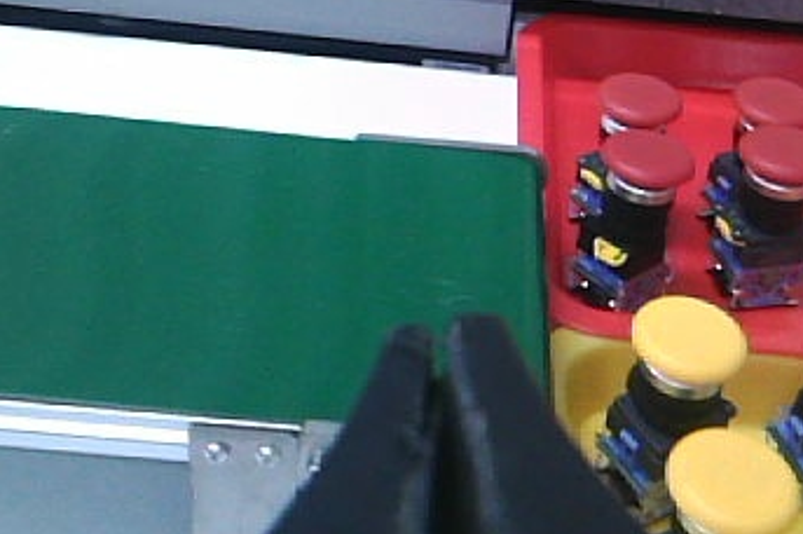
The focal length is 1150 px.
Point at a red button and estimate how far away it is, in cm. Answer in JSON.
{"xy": [654, 160], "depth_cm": 46.2}
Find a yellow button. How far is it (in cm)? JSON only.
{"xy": [689, 340], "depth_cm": 38.1}
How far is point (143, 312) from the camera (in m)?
0.381
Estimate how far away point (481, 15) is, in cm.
64.8
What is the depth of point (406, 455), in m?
0.086
